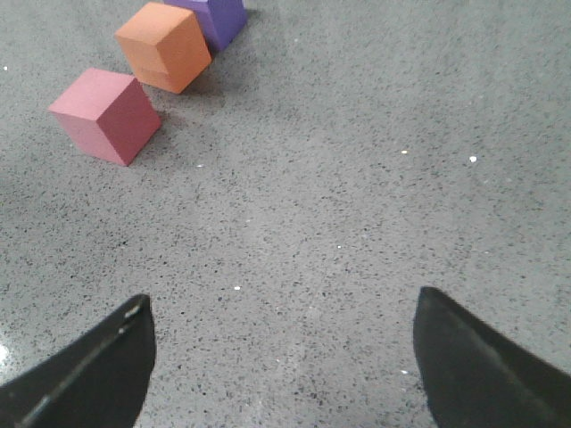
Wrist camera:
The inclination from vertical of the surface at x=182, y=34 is 2°.
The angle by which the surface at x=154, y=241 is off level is 0°.
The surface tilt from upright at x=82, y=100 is 90°.
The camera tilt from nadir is 36°.
